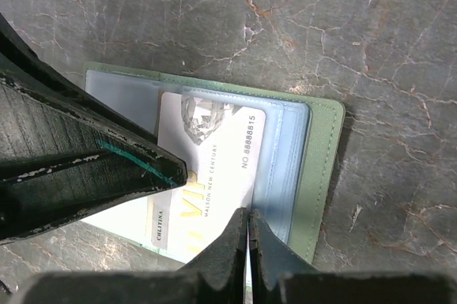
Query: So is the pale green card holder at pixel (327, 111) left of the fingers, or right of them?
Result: right
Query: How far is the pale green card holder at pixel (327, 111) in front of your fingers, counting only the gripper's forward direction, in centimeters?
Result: 2.8
